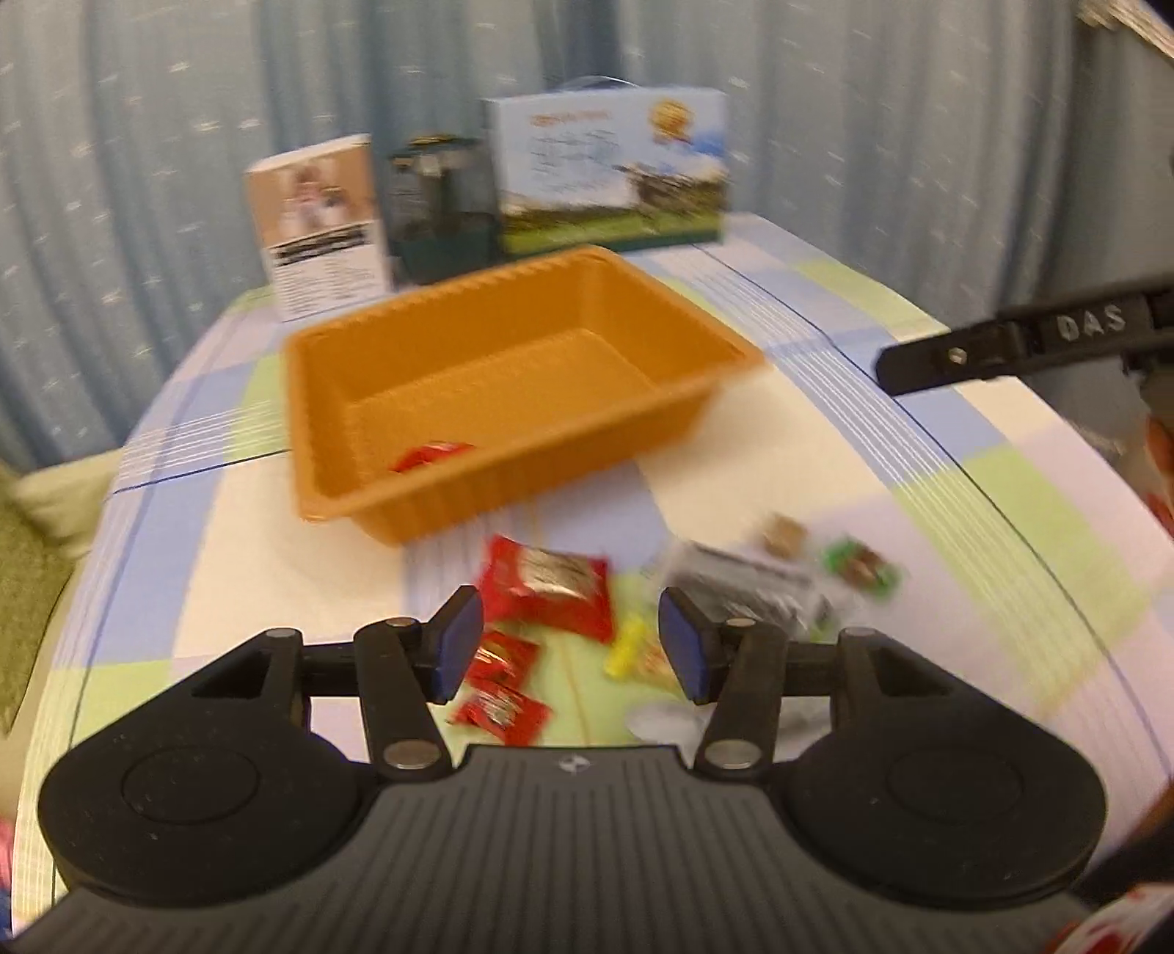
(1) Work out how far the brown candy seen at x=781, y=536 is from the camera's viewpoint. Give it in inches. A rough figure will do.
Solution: 11
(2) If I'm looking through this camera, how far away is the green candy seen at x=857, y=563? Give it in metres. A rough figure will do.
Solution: 0.25
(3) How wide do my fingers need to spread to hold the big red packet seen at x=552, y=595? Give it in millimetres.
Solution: 35
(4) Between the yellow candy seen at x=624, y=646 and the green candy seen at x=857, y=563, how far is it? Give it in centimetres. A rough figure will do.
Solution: 13
